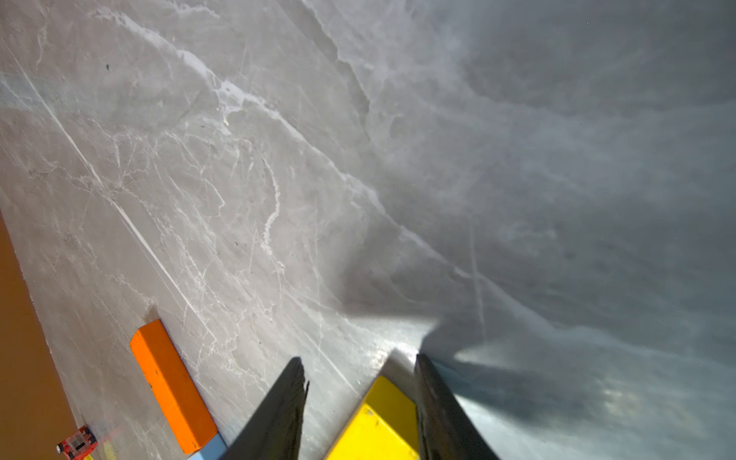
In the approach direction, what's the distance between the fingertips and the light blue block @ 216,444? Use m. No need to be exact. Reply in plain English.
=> Moving straight along its axis, the tool tip reaches the level of the light blue block @ 216,444 after 0.03 m.
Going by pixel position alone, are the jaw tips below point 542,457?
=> No.
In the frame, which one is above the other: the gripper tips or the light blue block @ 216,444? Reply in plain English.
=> In the frame, the gripper tips are above the light blue block @ 216,444.
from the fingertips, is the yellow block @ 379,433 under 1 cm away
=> no
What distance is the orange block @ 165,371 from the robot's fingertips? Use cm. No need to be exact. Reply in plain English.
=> Right now, the orange block @ 165,371 is 17 cm from the gripper tips.
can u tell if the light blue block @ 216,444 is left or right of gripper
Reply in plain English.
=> In the photo, the light blue block @ 216,444 is found to the left of the gripper.
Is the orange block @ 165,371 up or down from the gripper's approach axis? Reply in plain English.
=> In the gripper's frame, the vertical direction toward the orange block @ 165,371 is down.
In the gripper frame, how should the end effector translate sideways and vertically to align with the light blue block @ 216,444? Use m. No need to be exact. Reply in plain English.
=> To line the gripper up with the light blue block @ 216,444 in its own frame, it should move 0.10 m to the left and 0.12 m down.
